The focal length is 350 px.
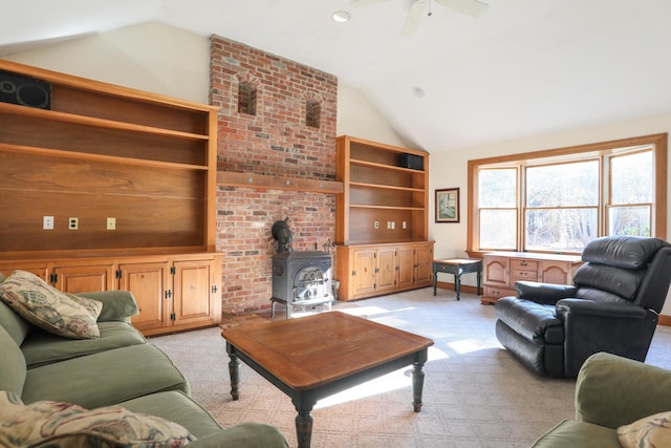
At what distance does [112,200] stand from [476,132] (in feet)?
16.8

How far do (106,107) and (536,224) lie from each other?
5.95m

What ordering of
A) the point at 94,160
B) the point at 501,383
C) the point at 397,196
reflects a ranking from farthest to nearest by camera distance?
the point at 397,196, the point at 94,160, the point at 501,383

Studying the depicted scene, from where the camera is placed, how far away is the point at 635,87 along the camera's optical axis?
4004 millimetres

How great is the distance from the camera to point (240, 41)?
439 cm

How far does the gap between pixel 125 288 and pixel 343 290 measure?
2.87 metres

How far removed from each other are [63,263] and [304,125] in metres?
3.29

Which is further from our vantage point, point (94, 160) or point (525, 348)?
point (94, 160)

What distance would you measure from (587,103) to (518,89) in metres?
0.83

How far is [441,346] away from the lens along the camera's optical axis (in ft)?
11.0

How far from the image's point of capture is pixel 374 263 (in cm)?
548

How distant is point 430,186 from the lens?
257 inches

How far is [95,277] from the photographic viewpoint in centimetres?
320

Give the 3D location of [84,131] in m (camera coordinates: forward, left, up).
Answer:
(3.52, 2.52, 0.92)

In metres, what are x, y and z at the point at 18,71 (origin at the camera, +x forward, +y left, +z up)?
(2.97, 2.68, 1.28)

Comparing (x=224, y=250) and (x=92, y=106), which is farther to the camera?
(x=224, y=250)

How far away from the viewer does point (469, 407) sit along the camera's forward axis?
2.26 meters

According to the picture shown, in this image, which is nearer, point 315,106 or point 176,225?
point 176,225

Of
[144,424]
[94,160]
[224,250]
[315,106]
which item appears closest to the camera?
[144,424]

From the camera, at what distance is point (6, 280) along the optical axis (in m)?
1.97

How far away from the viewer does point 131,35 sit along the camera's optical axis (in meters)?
3.84

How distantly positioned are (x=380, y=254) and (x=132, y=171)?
139 inches

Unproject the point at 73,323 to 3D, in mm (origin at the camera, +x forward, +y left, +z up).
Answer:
(1997, 1485, -565)
